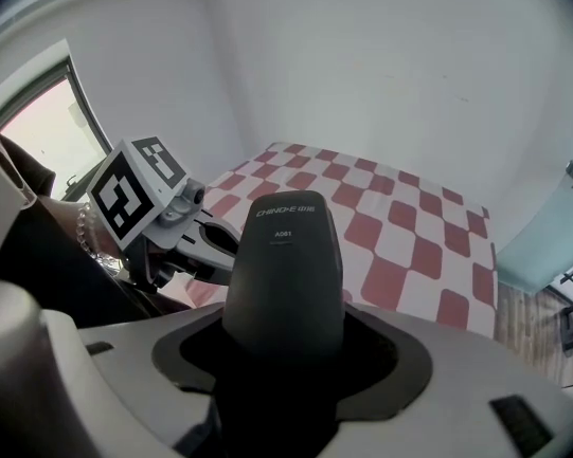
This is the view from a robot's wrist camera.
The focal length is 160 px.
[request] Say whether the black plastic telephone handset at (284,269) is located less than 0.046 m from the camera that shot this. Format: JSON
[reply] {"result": false}
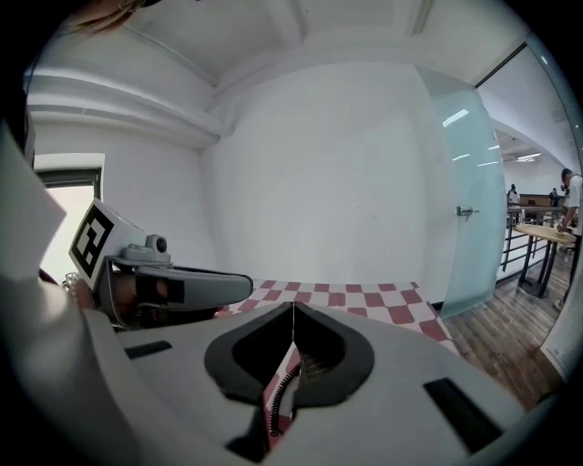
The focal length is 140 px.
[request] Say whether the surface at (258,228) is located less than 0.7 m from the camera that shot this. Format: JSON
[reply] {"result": false}
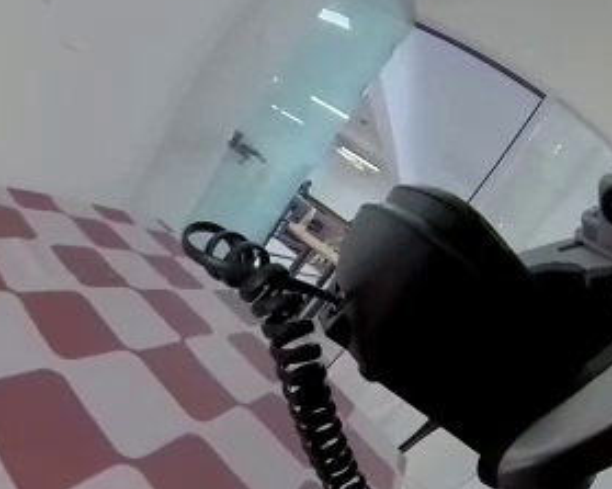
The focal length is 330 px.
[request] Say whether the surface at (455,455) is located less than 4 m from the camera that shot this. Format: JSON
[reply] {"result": true}
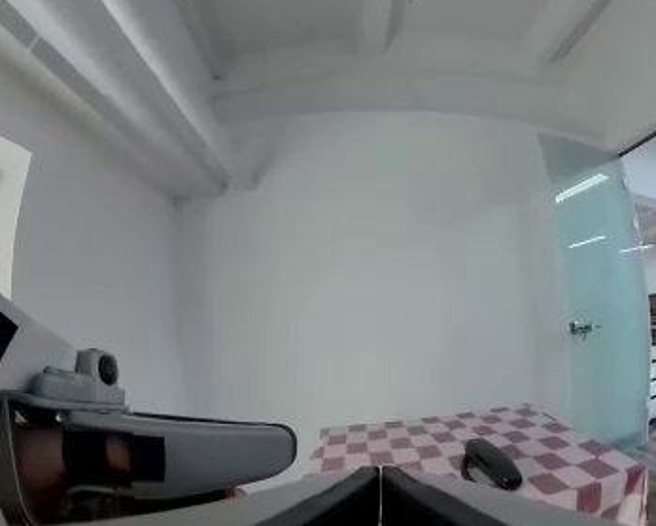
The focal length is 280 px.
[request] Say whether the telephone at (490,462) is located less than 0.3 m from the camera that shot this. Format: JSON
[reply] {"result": false}
